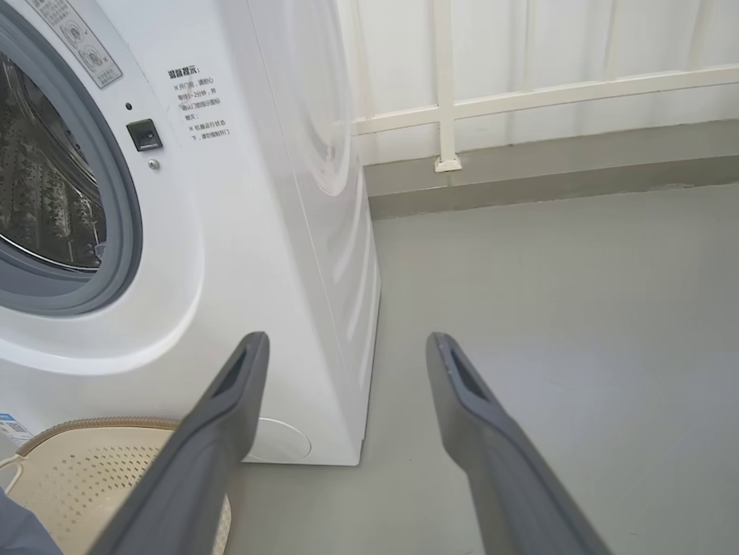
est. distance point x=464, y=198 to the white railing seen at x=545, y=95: 313 mm
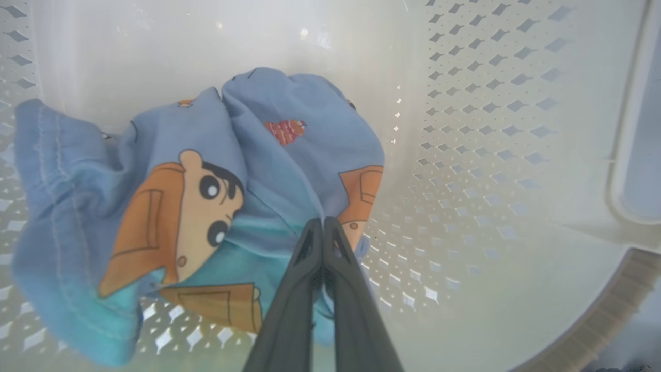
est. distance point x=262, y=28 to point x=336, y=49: 53 mm
